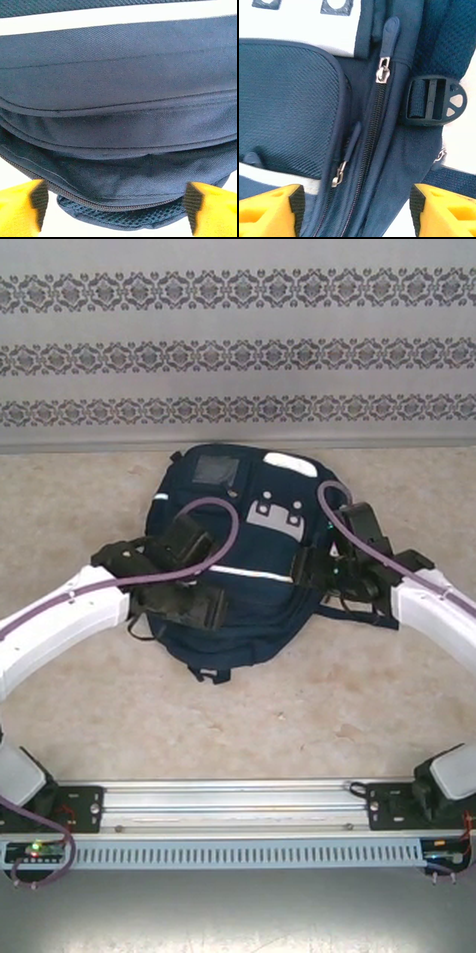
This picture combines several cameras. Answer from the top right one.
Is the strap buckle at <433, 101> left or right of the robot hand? The answer is right.
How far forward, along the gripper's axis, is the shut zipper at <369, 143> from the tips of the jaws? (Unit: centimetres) Roughly 4.9 centimetres.
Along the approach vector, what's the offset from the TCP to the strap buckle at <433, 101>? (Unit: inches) I'd say 2.0 inches.
